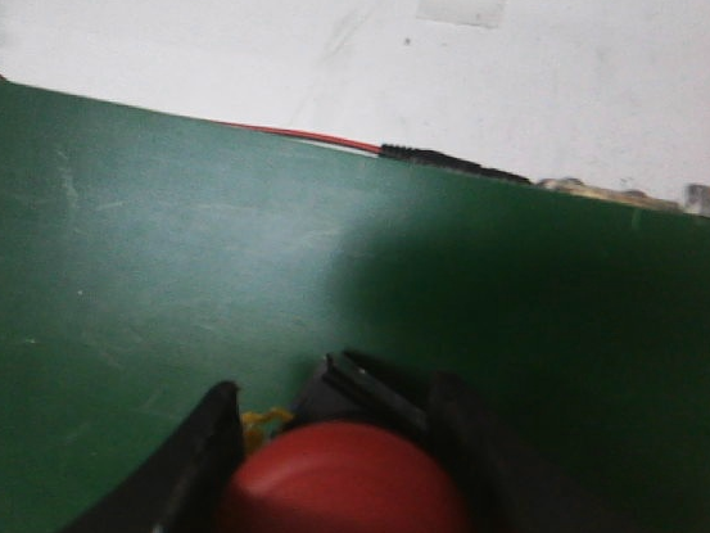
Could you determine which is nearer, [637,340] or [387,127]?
[637,340]

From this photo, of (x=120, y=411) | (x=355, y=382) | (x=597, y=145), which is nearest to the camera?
(x=355, y=382)

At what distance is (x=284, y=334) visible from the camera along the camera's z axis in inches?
6.39

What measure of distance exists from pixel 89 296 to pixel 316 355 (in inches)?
2.48

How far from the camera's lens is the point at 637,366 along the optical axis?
15.5 centimetres

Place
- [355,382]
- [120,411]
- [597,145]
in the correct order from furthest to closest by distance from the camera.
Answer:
[597,145]
[120,411]
[355,382]

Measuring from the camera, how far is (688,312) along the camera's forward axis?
0.507ft

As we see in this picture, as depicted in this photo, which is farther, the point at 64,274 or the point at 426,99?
the point at 426,99

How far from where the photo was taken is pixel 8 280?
0.554 feet

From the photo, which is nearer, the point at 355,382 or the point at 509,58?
the point at 355,382

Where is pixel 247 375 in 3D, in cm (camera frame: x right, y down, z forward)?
(-2.8, 2.8, 16.3)

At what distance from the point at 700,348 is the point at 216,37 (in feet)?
0.624

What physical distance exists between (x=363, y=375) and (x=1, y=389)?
0.329 ft

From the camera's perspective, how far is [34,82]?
24.5 centimetres

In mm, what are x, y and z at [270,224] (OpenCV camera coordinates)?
(-22, -11, 163)

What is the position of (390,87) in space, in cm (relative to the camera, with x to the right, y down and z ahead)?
(1.3, -6.5, 23.1)

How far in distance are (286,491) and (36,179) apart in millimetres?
125

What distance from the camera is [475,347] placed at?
0.158 m

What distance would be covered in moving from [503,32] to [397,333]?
0.129 metres

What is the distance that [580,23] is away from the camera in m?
0.227

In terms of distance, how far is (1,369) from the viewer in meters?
0.168

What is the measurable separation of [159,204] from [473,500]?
114 mm

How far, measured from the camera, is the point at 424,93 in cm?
23.0
